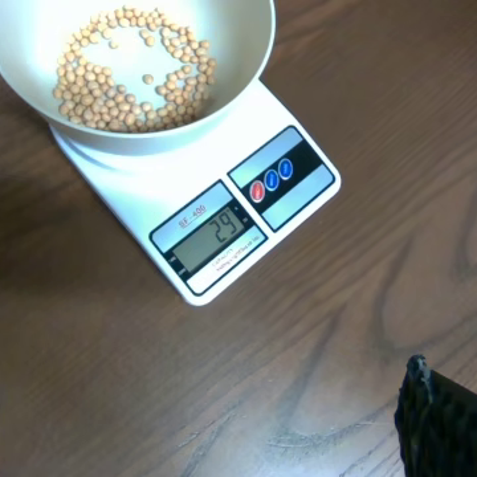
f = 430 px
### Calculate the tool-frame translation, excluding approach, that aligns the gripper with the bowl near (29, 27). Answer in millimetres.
Left: 109 mm, up: 73 mm

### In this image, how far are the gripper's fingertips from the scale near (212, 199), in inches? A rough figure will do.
About 9 in

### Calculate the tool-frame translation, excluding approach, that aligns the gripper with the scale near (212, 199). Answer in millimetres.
Right: 10 mm, down: 38 mm

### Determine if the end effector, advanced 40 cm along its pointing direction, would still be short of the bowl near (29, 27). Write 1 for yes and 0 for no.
0

